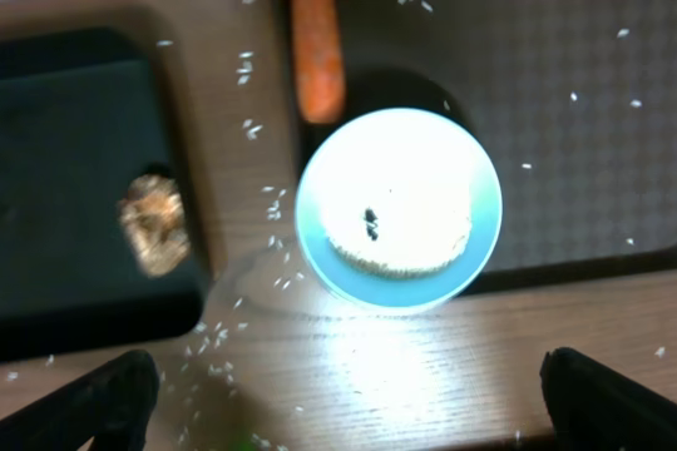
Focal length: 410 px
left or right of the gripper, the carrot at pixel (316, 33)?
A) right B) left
B
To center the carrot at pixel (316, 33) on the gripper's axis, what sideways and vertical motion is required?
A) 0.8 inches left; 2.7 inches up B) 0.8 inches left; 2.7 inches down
A
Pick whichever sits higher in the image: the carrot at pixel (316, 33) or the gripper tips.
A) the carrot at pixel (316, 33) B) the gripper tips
A
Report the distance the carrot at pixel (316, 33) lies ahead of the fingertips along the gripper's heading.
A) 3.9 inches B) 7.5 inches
B
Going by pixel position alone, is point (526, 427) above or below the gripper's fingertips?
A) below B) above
A
